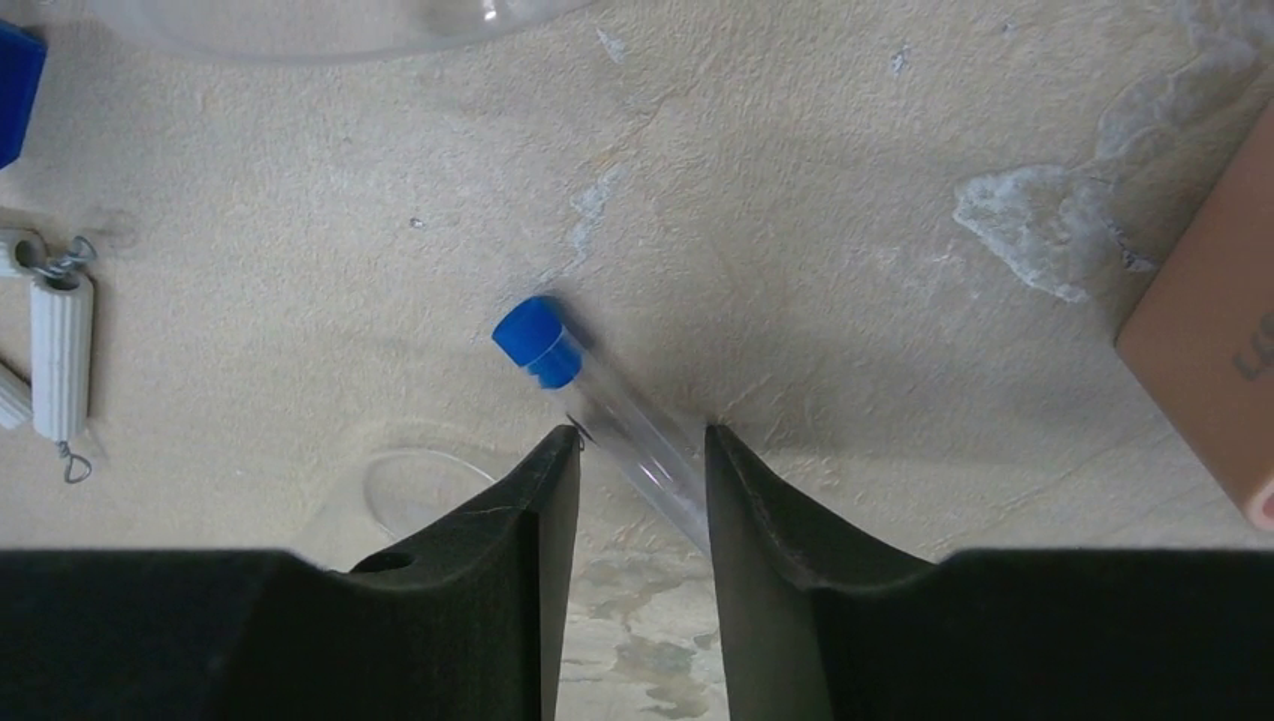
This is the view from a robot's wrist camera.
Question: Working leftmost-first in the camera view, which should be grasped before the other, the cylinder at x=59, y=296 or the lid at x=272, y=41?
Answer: The cylinder

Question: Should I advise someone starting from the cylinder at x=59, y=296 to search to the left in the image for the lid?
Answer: No

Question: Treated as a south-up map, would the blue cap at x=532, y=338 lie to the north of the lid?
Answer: Yes

